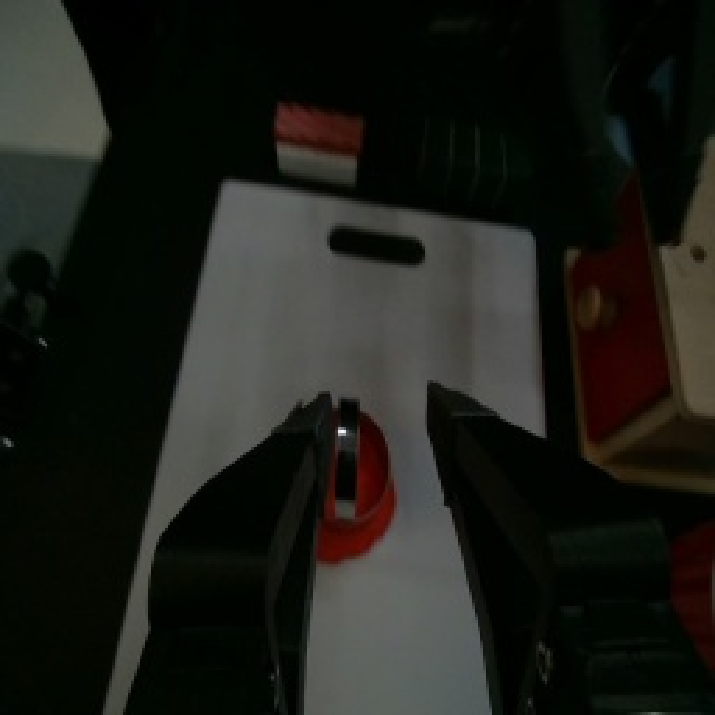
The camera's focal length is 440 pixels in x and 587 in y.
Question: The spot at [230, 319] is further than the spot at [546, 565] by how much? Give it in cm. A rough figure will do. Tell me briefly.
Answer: Around 23 centimetres deeper.

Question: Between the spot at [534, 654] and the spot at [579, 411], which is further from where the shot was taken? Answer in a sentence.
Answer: The spot at [579, 411] is farther.

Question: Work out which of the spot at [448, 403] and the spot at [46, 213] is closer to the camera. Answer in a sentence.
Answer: The spot at [448, 403] sits closer.

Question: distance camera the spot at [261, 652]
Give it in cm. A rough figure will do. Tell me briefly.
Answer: Roughly 7 centimetres from the viewpoint.

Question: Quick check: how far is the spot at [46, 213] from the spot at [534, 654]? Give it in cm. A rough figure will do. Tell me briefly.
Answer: ~36 centimetres

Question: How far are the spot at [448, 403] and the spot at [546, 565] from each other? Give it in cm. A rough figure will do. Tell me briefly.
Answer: roughly 5 centimetres

